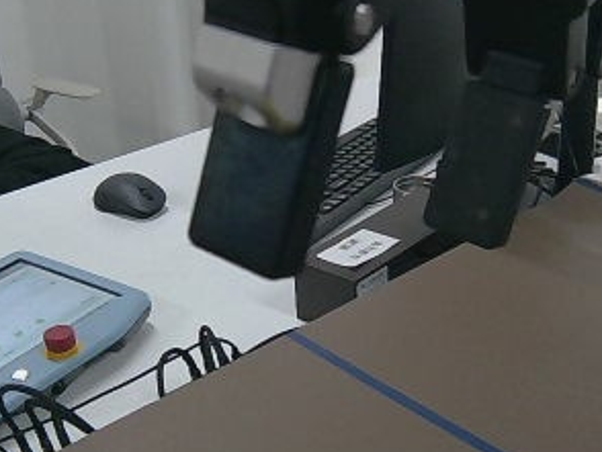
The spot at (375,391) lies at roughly 69 cm from the camera.
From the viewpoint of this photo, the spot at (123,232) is 120 cm away.
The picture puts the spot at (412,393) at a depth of 68 cm.
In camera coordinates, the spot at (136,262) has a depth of 112 cm.
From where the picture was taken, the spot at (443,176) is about 24 cm away.
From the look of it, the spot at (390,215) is 104 cm from the camera.
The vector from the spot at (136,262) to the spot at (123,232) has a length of 9 cm.
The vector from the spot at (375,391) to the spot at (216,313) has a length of 35 cm.
